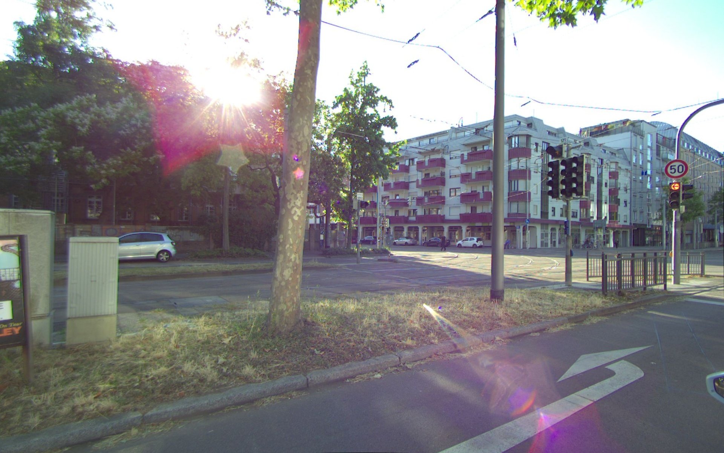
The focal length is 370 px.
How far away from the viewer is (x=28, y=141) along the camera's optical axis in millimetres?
18746

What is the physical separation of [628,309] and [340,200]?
1003 inches

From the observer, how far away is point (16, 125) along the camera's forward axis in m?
19.1

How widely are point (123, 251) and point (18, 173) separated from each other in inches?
356

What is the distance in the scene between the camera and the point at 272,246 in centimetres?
462

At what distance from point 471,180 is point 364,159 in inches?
1210

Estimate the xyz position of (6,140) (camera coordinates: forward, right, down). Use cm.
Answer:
(1877, -1809, -429)

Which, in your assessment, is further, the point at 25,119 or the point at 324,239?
the point at 324,239

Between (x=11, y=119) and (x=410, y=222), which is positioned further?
(x=410, y=222)

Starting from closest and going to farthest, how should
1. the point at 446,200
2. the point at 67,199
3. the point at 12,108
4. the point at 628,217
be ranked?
the point at 12,108 < the point at 67,199 < the point at 446,200 < the point at 628,217

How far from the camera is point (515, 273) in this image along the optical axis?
14.3m

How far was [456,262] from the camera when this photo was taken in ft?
62.7

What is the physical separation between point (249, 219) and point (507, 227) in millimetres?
39729

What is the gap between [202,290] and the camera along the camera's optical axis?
31.1 ft

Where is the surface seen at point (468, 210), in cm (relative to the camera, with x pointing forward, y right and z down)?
(5281, 1469, -254)

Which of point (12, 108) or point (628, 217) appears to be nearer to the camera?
point (12, 108)

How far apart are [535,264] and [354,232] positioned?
61.3m

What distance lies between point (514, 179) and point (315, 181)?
106 ft

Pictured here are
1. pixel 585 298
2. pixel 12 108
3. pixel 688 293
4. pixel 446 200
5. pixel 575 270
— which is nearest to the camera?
pixel 585 298

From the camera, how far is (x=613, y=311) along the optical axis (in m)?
7.06

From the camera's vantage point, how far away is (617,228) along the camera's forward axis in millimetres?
68198

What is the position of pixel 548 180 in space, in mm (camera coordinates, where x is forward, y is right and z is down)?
(10921, 5399, -1373)

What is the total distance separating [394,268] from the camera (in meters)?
15.9
